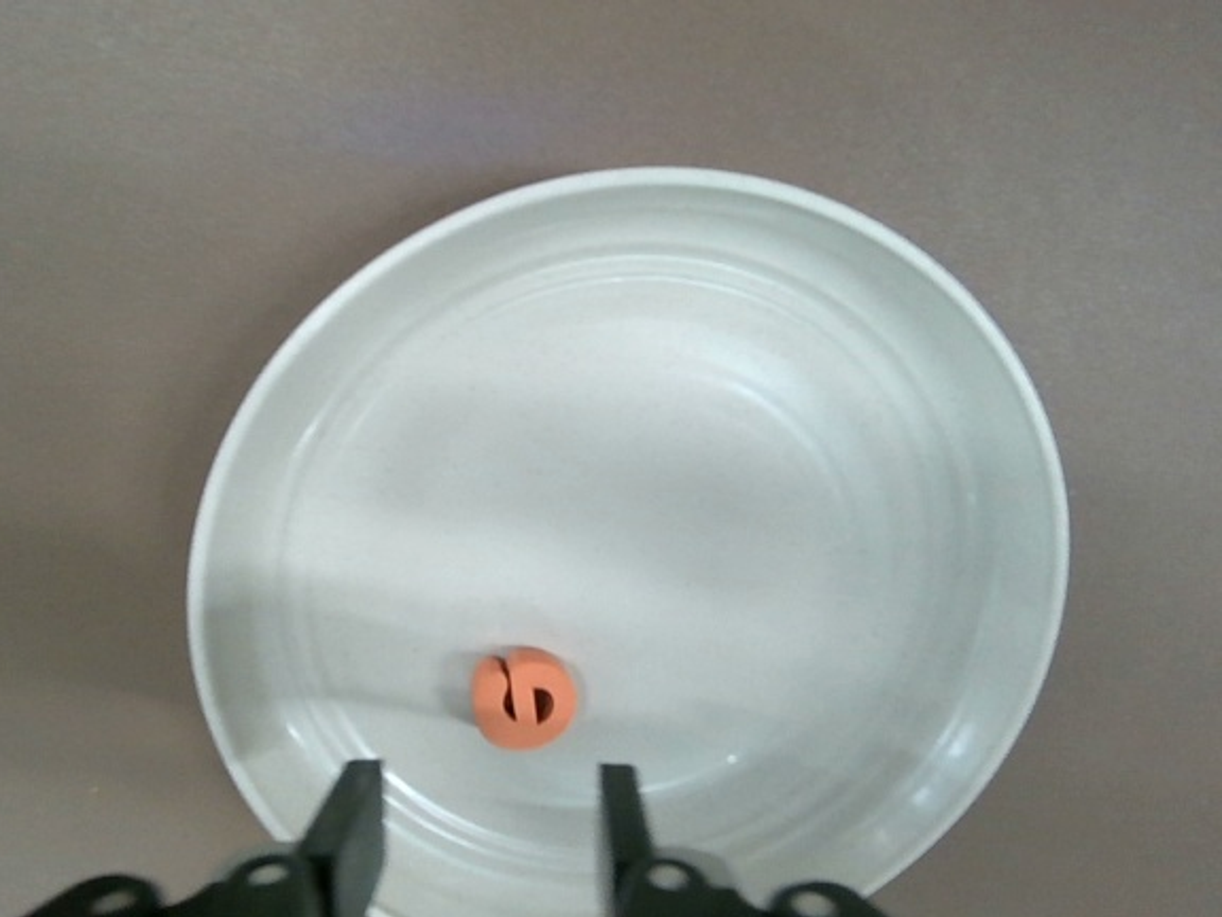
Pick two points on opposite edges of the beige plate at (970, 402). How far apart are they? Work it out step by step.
Physical size: about 19.4 cm
Opposite edges: (195, 682), (1053, 440)
Apparent size = sqrt((1053 - 195)^2 + (682 - 440)^2) = 891 px
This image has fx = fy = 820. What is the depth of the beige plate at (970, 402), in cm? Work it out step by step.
Depth = focal length * physical size / apparent size = 820 * 19.4 / 891 = 17.9 cm
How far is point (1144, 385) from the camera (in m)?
0.203
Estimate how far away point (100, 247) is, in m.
0.173
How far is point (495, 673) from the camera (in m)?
0.202
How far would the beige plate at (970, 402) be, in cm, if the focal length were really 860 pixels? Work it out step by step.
Depth = focal length * physical size / apparent size = 860 * 19.4 / 891 = 18.7 cm
